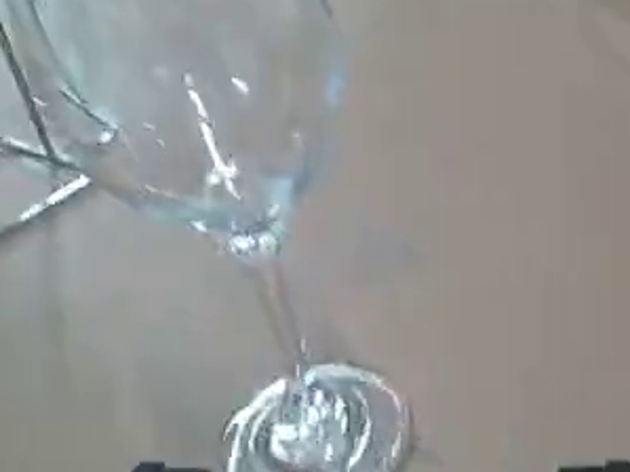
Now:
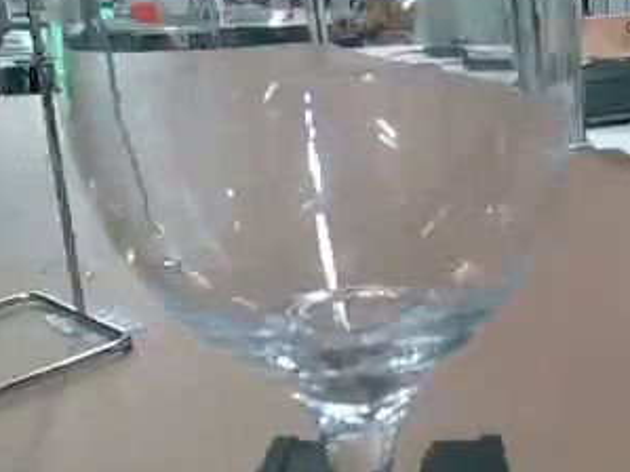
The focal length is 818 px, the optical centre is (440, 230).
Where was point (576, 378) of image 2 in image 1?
[453, 165]
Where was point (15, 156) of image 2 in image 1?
out of view
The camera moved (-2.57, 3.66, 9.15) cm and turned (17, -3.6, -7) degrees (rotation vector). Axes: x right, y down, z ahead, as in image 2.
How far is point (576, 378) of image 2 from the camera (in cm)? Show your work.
Same point in image 1: (453, 165)
Lens distortion: small
Corrected for the turn = (453, 165) rotated by (-17, 3.6, 7) degrees = (498, 416)
Parallax in x = 498 - 576 = -78 px
Pixels from centre = 498 - 440 = 58 px
Depth = (focal length * move right - pixels from centre * move ahead) / parallax = (818 * (-2.57) - 58 * 9.15) / (-78) = (-2102.26 - 530.7) / (-78) = -2632.96 / (-78) = 33.8 cm
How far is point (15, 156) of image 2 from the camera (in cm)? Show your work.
Same point in image 1: out of view, so can't triangulate
Depth: about 98.2 cm
